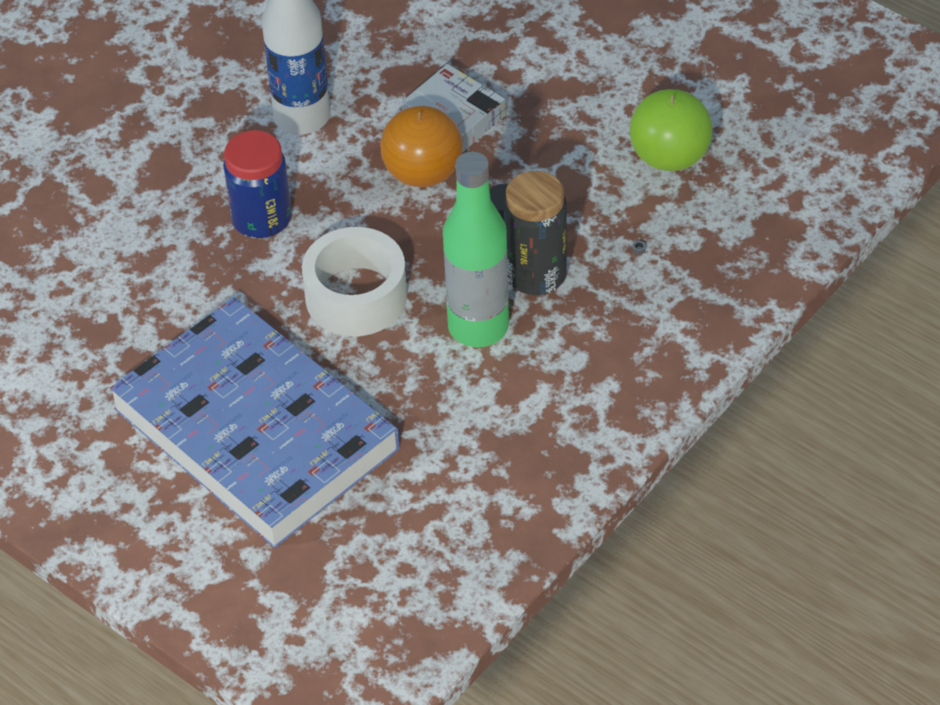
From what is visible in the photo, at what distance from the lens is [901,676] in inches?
134.07

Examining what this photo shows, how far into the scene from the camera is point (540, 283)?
2642 millimetres

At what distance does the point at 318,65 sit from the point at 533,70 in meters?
0.248

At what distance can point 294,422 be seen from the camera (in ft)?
8.303

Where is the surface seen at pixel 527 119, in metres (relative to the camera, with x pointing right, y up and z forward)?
(0.060, 0.244, 2.814)

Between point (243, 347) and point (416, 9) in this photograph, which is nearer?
point (243, 347)

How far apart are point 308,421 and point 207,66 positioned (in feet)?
1.714

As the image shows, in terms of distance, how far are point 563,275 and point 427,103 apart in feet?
0.876

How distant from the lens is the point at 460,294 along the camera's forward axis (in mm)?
2567

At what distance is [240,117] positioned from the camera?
111.34 inches

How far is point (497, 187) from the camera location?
267.4cm

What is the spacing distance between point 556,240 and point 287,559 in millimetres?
412

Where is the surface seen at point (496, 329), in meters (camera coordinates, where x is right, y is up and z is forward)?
(0.025, 0.022, 2.612)

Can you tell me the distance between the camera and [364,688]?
2384 millimetres

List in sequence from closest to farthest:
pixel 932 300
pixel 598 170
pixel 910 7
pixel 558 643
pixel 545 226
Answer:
pixel 545 226 → pixel 598 170 → pixel 558 643 → pixel 932 300 → pixel 910 7

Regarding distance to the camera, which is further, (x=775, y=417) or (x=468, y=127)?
(x=775, y=417)

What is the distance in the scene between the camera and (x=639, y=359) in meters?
2.609
